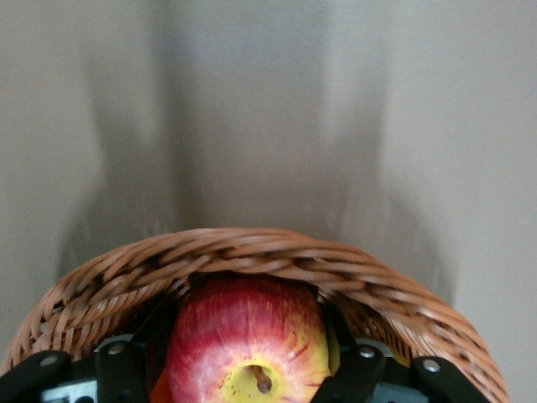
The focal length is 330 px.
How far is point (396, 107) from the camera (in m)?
0.159
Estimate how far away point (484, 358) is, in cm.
12.2
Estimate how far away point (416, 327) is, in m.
0.121
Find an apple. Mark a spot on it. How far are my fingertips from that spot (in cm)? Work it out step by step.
Where the fingertips would meet: at (250, 328), depth: about 16.4 cm
Apple: at (248, 337), depth: about 11.8 cm
Forward = object depth - fingertip depth = 11.8 - 16.4 = -4.6 cm
Right of the fingertips: about 0.2 cm
Down from the fingertips: about -1.4 cm
Total distance = sqrt(forward^2 + right^2 + down^2) = sqrt((-4.6)^2 + 0.2^2 + (-1.4)^2) = 4.8 cm
